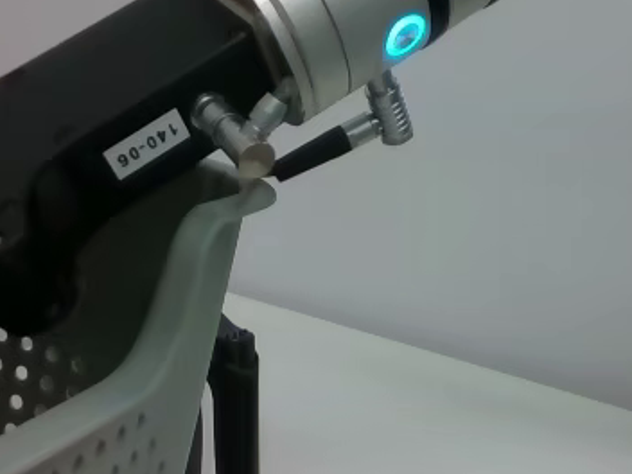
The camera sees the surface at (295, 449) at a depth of 24 inches.
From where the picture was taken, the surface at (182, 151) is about 11 inches away.
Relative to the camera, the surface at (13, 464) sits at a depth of 8 inches.
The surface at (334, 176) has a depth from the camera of 33 inches.
